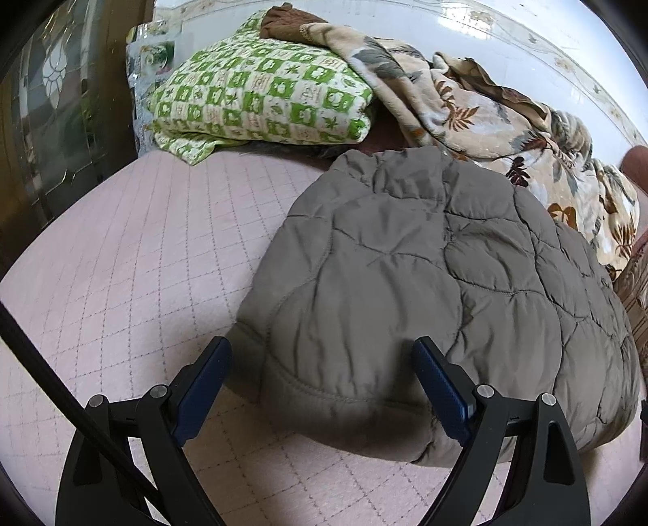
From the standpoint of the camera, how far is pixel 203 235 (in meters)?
0.282

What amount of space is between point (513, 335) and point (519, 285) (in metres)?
0.045

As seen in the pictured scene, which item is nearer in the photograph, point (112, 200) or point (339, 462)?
point (339, 462)

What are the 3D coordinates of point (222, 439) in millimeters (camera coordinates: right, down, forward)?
(-70, 119, 135)

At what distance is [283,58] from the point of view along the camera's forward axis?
1.013 feet

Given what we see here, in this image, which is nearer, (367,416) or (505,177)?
(367,416)

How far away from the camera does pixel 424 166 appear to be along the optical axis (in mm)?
224

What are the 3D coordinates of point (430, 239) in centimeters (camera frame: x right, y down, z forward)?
(8.2, -2.3, 17.7)

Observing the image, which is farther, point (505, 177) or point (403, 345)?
point (505, 177)

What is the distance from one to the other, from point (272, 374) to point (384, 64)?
0.440 m

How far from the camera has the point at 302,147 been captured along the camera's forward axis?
46.3 centimetres

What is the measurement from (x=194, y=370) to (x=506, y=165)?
521 millimetres

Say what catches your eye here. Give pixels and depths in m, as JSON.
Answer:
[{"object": "green-and-white patterned pillow", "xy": [263, 97], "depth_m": 0.329}, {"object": "grey-brown quilted jacket", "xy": [437, 291], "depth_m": 0.143}, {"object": "pink quilted bed", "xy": [134, 259], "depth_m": 0.236}]

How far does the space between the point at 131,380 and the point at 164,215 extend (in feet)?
0.796

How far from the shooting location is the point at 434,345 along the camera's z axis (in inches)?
3.92

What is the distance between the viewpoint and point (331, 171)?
0.811 feet

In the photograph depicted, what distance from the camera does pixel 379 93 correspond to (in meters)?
0.320

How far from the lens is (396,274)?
0.148 meters
